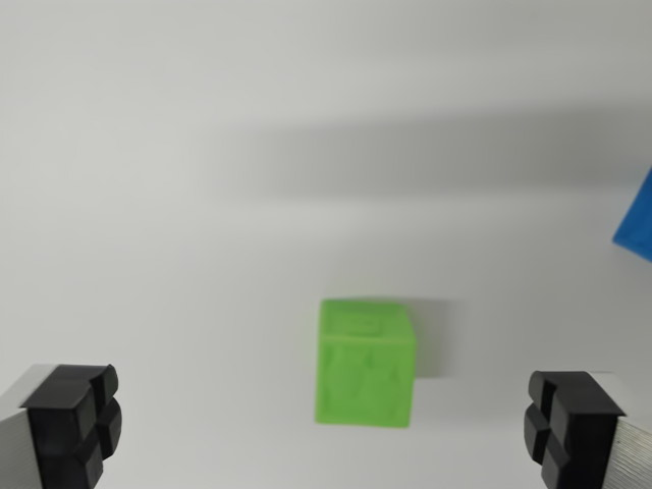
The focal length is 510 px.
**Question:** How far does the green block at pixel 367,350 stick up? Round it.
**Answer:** 5 cm.

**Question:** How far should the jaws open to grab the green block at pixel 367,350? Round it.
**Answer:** 5 cm.

